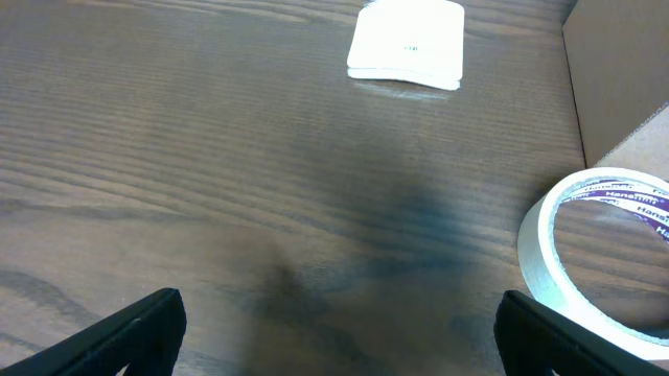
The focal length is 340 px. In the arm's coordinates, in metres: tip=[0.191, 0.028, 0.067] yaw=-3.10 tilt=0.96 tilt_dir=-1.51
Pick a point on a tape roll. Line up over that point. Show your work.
Tape roll: pixel (625, 188)
Spot straight below the gripper: (339, 336)
Offset right in the image ≈ 0.152 m
Offset up in the image ≈ 0.071 m
Image right, in the arm's axes = (cos(yaw), sin(yaw)) = (cos(-3.10), sin(-3.10)) = (-0.999, -0.042)
Image up, in the arm's axes = (-sin(yaw), cos(yaw)) = (0.042, -0.999)
Move = offset right × image right + offset up × image up = 0.152 × (-0.999, -0.042) + 0.071 × (0.042, -0.999) = (-0.149, -0.077) m
New position = tip + move = (0.191, 0.028) + (-0.149, -0.077) = (0.042, -0.049) m
Length of the move = √((-0.149)² + (-0.077)²) = 0.168 m
Lined up before the move (within 0.02 m)? 0.168 ≥ 0.02, so no
